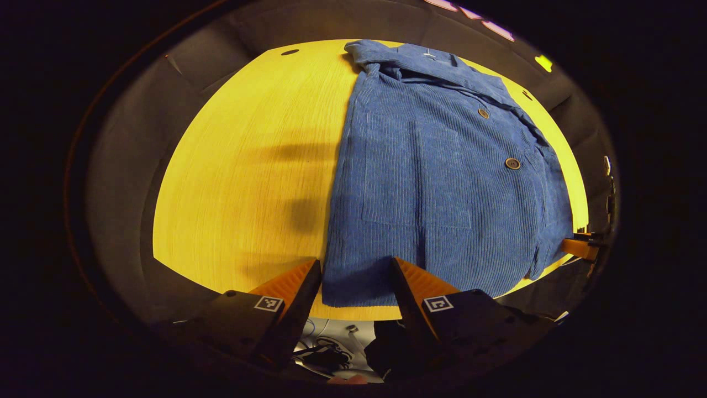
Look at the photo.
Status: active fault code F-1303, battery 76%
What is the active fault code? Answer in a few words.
F-1303
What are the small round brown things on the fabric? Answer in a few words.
Buttons
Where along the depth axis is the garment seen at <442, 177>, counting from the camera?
16.7 centimetres
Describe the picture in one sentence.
A fisheye view shows a blue ribbed garment with buttons lying on a light wooden table, with gripper jaws at the bottom edge.
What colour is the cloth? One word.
Blue
